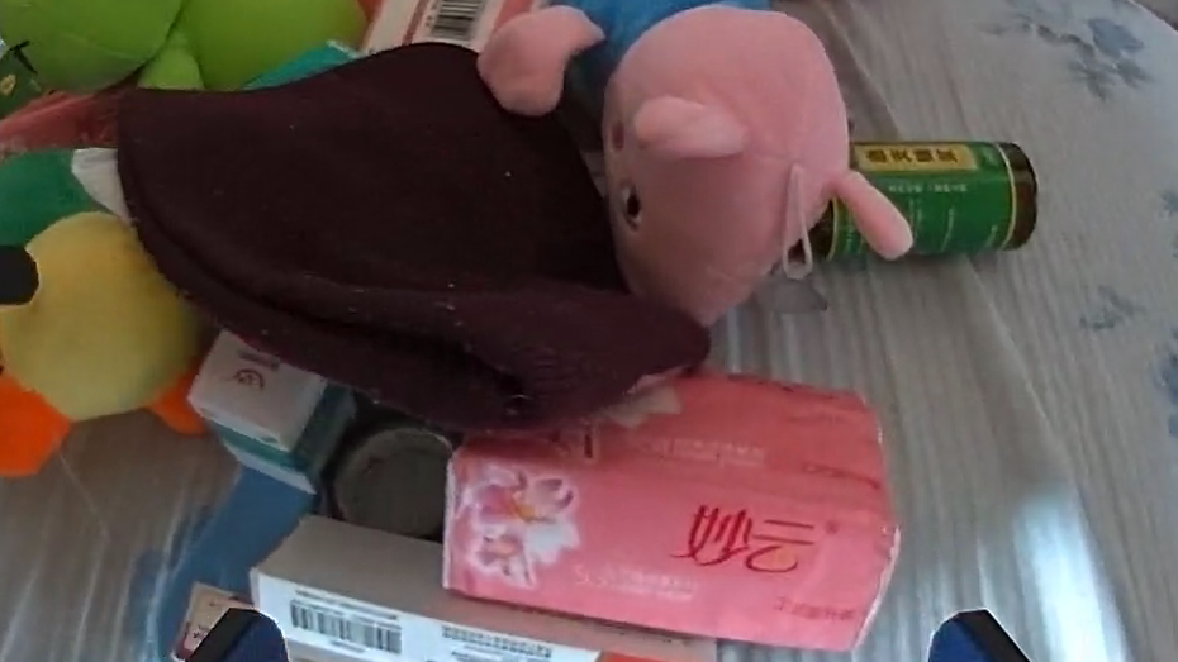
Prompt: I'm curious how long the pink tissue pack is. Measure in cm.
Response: 11.5 cm

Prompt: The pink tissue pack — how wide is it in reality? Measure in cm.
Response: 7.4 cm

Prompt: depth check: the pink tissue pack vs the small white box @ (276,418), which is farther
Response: the small white box

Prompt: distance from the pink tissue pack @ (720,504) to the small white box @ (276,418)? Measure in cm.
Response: 13.4 cm

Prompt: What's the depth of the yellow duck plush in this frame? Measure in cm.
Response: 21.7 cm

